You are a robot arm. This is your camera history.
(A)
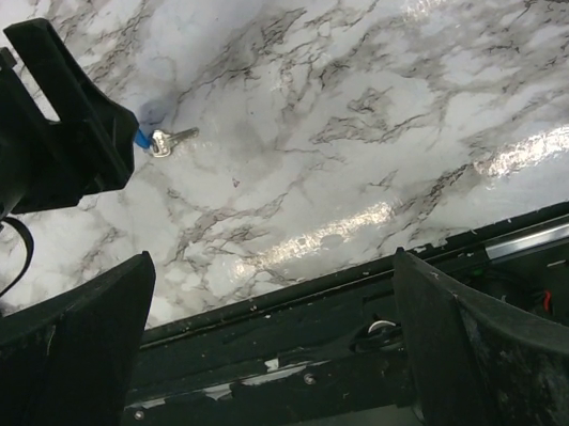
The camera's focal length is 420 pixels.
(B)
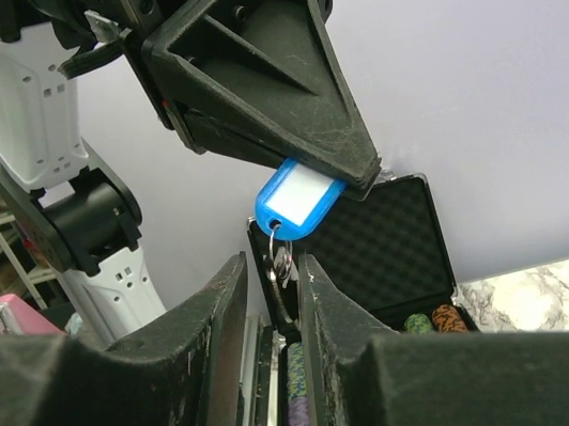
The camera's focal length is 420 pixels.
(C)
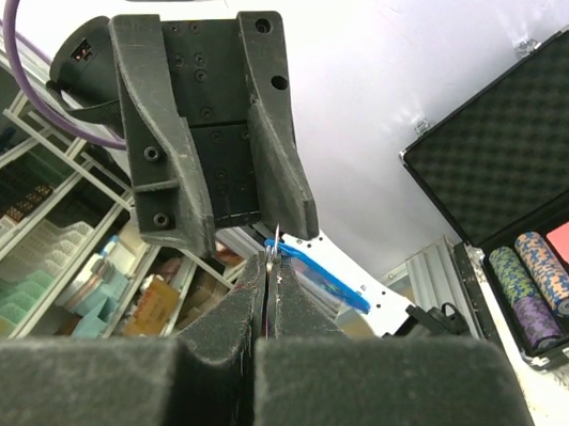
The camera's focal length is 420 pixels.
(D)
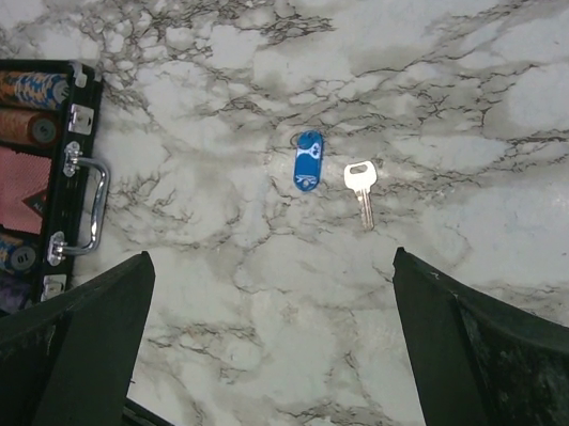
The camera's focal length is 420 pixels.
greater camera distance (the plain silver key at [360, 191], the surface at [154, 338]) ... surface at [154, 338]
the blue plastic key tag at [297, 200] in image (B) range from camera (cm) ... 13.4
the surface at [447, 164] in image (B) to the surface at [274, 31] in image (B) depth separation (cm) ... 53.5
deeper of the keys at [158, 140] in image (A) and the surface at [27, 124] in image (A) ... keys at [158, 140] in image (A)
